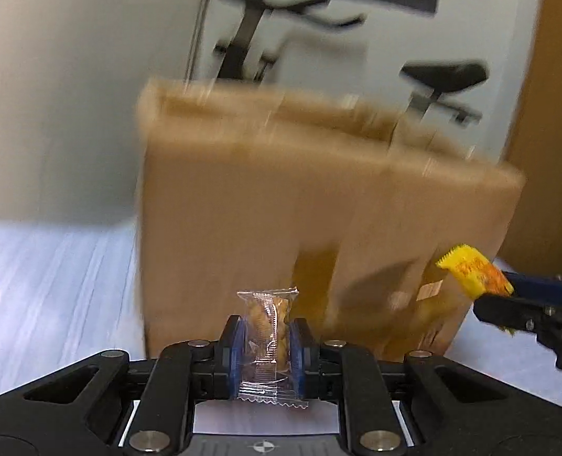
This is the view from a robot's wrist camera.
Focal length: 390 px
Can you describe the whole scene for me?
A black gripper is holding a small clear packet in front of a big open cardboard box on a pale surface. At the right edge, another black gripper part is near a bright yellow and orange item. Behind the box there's a light wall and what looks like exercise equipment with a black seat.
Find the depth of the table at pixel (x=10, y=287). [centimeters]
35.6 cm
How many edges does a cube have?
Twelve edges.
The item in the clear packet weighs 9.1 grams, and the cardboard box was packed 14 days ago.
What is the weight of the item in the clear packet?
9.1 grams
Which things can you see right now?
I can see a cardboard box, a clear packet, a yellow and orange item, black gripper parts, a pale surface and a dark seat in the background.
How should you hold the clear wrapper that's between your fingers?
Gently, without crushing what's inside.
